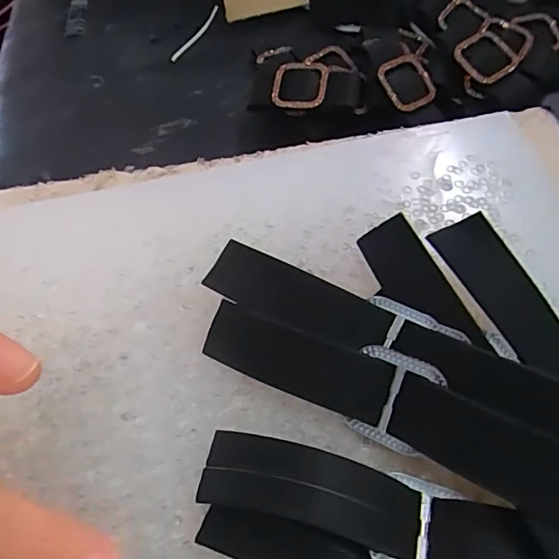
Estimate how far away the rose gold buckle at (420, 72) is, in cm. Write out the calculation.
Edges: (393, 59), (418, 109)
Actual size ≈ 3.0 cm
Size in the image = √((418 - 393)² + (109 - 59)²) = 56 px
Focal length ≈ 500 px
Depth = focal length · actual size / size in the image = 500 · 3.0 / 56 = 26.8 cm
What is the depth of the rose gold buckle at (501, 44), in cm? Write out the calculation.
Edges: (467, 73), (522, 26)
Actual size ≈ 4.0 cm
Size in the image = √((522 - 467)² + (73 - 26)²) = 72 px
Depth = focal length · actual size / size in the image = 500 · 4.0 / 72 = 27.8 cm
